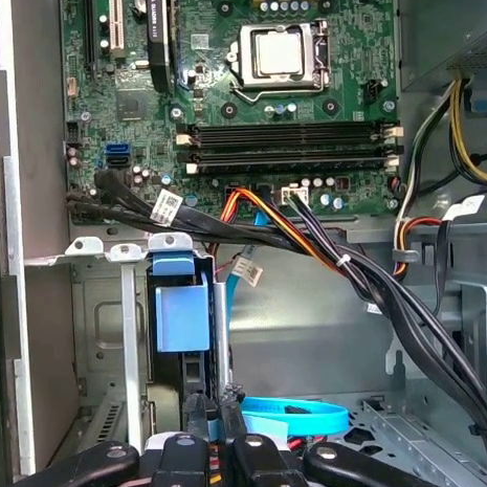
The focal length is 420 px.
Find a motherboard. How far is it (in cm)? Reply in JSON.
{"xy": [201, 96], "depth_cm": 30.3}
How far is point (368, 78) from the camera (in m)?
0.306
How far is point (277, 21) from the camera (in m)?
0.304
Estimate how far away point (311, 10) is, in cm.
30.4
